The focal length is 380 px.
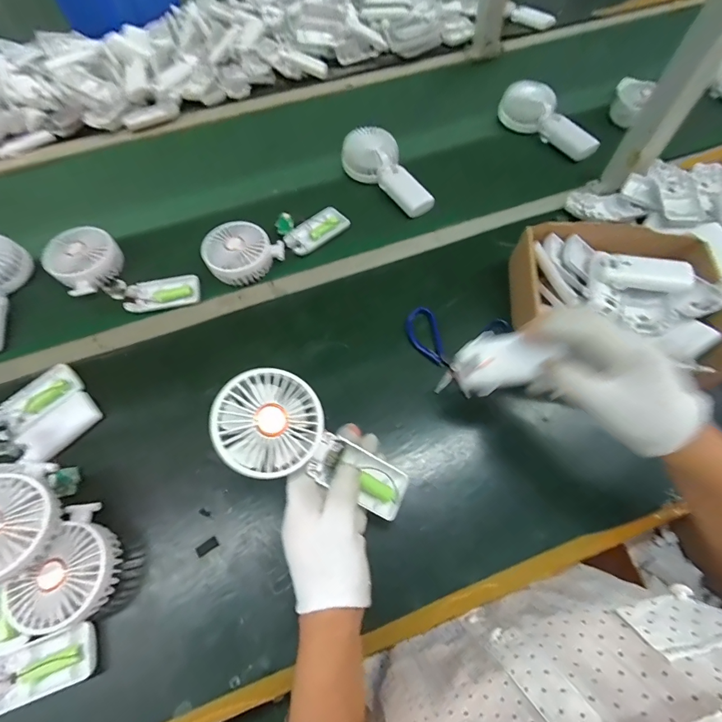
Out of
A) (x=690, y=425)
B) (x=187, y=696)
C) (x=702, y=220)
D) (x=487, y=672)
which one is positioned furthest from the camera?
(x=702, y=220)

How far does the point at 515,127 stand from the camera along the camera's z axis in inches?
26.13

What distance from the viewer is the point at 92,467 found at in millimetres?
429

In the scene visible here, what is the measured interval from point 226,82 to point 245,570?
82.9cm

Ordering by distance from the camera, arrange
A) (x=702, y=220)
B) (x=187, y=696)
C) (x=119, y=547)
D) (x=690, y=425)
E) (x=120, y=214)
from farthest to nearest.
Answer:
(x=120, y=214) → (x=702, y=220) → (x=119, y=547) → (x=187, y=696) → (x=690, y=425)

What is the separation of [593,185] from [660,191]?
0.102 metres

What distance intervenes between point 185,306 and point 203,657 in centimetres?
39.1

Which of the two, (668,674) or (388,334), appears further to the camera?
(388,334)

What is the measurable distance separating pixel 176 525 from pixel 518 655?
0.334 meters

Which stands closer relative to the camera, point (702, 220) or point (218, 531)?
point (218, 531)

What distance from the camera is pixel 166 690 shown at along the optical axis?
1.111 feet

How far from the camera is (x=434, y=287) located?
1.653ft

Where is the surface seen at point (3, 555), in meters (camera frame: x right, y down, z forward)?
(-0.295, 0.161, 0.314)

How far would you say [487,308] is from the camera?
50.8 cm

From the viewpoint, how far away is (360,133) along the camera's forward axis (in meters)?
0.604

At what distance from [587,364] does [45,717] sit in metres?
0.547

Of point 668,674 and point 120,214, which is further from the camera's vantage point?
point 120,214

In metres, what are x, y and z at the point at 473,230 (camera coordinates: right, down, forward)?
(0.170, -0.198, 0.576)

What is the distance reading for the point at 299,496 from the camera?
32.0 cm

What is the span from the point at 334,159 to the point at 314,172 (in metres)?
0.041

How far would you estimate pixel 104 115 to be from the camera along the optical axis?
67.7cm

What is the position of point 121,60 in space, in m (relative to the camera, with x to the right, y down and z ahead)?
(-0.441, -0.554, 0.700)

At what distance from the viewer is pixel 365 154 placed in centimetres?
60.0
